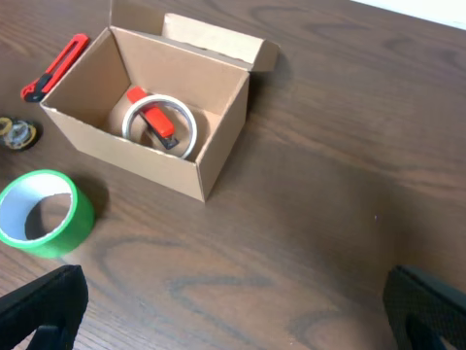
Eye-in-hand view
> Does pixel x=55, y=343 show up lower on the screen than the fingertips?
Yes.
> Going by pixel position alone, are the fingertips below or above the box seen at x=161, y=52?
In the frame, the fingertips are below the box seen at x=161, y=52.
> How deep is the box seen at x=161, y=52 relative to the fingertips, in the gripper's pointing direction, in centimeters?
34.9 cm forward.
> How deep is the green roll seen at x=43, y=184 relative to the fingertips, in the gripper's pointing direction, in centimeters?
25.9 cm forward.
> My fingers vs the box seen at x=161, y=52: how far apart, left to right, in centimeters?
Roughly 9.2 cm to the left.
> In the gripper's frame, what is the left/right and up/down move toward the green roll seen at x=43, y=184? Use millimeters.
The alignment correction needed for the green roll seen at x=43, y=184 in the tool frame is 227 mm to the left and 94 mm down.
